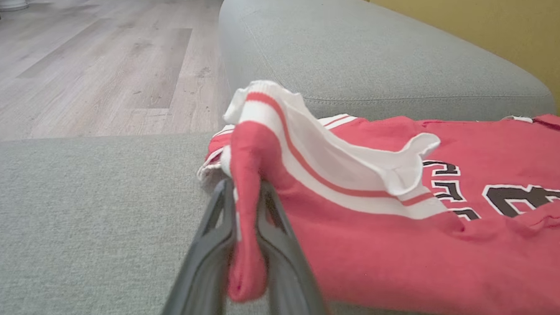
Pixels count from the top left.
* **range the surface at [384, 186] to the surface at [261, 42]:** 61.5 centimeters
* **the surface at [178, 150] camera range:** 27.0 centimeters
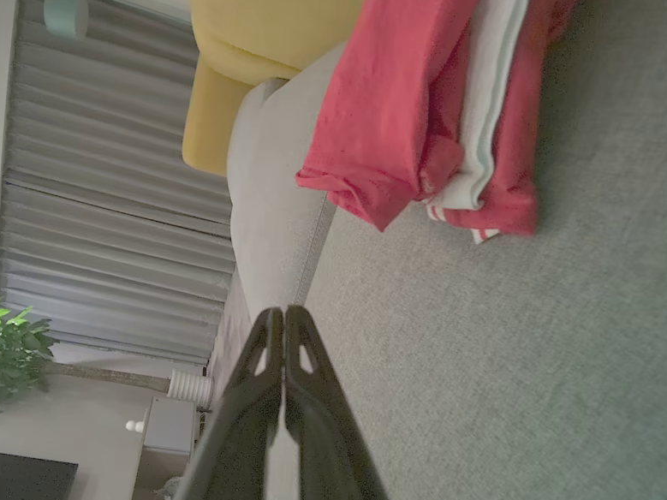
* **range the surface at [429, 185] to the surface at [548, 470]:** 10.9 centimeters
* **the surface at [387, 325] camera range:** 24.3 centimeters
